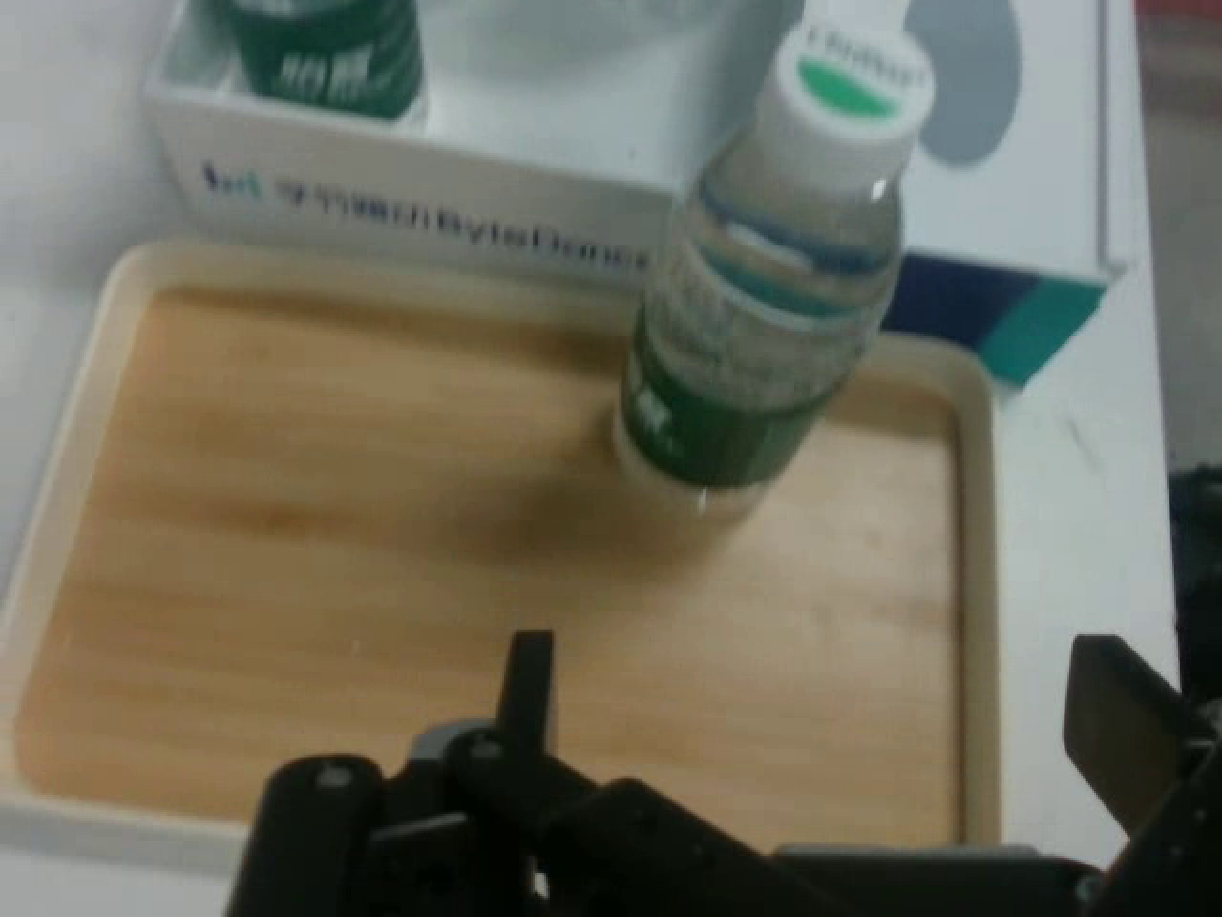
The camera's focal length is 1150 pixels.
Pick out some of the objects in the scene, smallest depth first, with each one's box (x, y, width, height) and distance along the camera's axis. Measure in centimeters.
- plastic water bottle: [615, 21, 319, 491], 25.7 cm
- wooden tray: [0, 245, 997, 603], 37.9 cm
- white cardboard box: [147, 0, 985, 382], 44.3 cm

